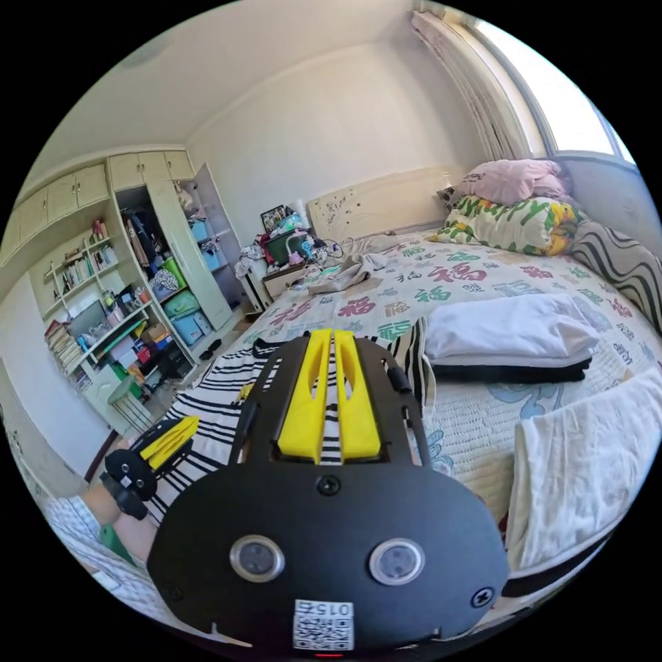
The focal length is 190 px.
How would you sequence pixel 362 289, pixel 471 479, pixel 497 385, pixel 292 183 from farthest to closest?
pixel 292 183 > pixel 362 289 > pixel 497 385 > pixel 471 479

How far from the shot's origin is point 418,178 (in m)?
1.668

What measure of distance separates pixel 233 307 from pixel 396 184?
121.07 inches

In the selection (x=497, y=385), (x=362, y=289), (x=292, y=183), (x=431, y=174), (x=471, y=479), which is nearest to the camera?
(x=471, y=479)

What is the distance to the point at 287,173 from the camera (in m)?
1.991

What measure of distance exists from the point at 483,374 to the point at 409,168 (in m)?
2.471

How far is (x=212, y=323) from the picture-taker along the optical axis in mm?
2565

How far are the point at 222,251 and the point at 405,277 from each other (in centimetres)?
317.4

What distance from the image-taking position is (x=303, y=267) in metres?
1.957

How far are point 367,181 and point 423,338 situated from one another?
92.80 inches

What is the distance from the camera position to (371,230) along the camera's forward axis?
83.97 inches

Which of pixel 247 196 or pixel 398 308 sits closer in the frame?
pixel 398 308

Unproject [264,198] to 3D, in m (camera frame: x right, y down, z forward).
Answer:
(-0.913, -1.896, 2.251)

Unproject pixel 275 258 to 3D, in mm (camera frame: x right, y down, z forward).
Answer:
(-683, -954, 2290)

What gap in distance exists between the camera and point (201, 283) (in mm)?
2416

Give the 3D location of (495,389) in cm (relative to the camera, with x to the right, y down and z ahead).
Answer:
(30.4, 9.9, 27.2)

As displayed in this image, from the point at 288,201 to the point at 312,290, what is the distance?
1.976 meters

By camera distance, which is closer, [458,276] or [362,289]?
[458,276]

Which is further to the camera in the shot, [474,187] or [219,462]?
[474,187]

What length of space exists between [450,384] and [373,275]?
0.827 metres

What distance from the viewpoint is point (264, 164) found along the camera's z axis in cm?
195.4

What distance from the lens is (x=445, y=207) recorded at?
170.0cm

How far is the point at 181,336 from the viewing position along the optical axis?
219.7 cm
